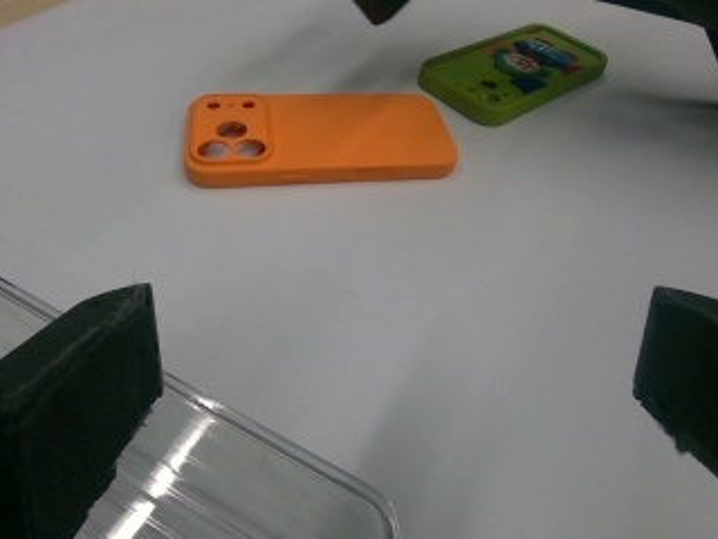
How much farther than the surface at (299, 385) is the surface at (277, 124) from the camera? A rough figure will do. 9 cm.
the camera and the surface at (508, 371) more than 8.5 cm apart? Yes or no? Yes.
Which one's further back, the surface at (620, 472) or the surface at (640, 129)? The surface at (640, 129).
Judging by depth only, is the surface at (133, 277) nearer to the viewer than the surface at (492, 483)? Yes or no? No.
Distance from the surface at (640, 129) to the surface at (492, 483)? A rough figure will do. 28 cm.
